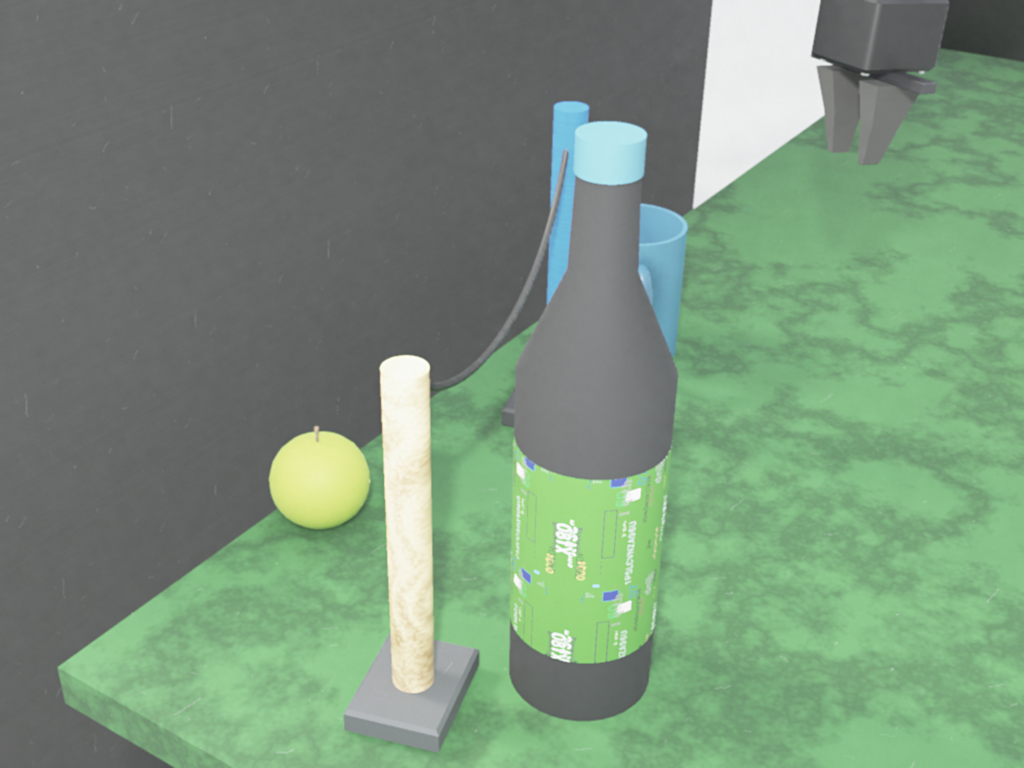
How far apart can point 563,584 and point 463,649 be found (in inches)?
3.71

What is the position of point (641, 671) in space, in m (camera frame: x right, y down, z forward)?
(0.067, 0.149, 0.655)

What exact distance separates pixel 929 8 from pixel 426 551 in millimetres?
387

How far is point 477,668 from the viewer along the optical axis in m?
0.68

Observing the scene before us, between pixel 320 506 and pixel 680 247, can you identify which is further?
pixel 680 247

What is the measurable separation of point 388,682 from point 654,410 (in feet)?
0.69

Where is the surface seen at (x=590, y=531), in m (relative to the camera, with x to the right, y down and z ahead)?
(0.037, 0.069, 0.591)

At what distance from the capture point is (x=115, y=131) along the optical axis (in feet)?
3.39

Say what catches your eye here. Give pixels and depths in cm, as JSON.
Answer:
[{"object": "bottle", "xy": [592, 455], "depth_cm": 57.0}]

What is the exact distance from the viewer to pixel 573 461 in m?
0.57

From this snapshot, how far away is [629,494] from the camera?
58.5cm

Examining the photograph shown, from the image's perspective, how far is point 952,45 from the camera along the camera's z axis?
1.78 m

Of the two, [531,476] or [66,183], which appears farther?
[66,183]

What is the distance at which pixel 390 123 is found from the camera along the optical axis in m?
1.35

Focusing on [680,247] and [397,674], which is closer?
[397,674]

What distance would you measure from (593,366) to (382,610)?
24.3 centimetres

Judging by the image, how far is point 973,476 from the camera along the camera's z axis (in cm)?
85.4

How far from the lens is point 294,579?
2.450 ft
